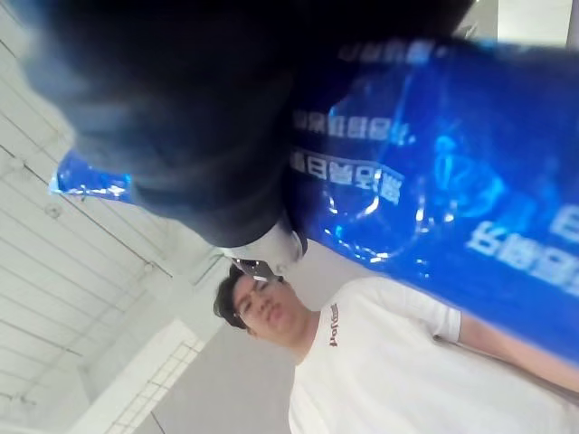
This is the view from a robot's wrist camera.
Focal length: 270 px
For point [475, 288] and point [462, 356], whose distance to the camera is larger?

The farther one is point [462, 356].

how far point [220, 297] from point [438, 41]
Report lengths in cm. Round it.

68 cm or so.

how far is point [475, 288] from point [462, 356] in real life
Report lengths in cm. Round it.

The distance is about 50 cm.

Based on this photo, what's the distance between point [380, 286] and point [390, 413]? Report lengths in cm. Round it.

Straight line: 23 cm.

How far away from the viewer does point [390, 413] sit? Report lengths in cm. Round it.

It's 44 cm away.

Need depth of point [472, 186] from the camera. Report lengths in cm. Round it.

Depth: 5 cm.

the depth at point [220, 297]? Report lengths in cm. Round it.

Estimated at 67 cm.

